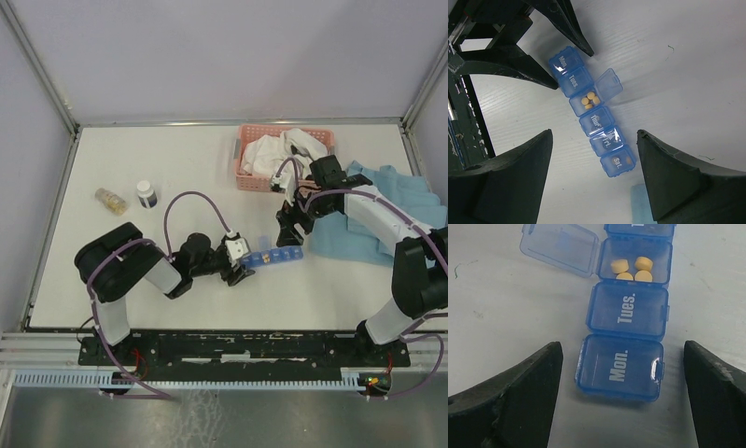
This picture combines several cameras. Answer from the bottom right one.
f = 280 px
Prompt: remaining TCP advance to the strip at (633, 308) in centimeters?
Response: Around 0.8 cm to go.

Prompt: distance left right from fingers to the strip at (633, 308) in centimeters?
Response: From here, 0.6 cm right.

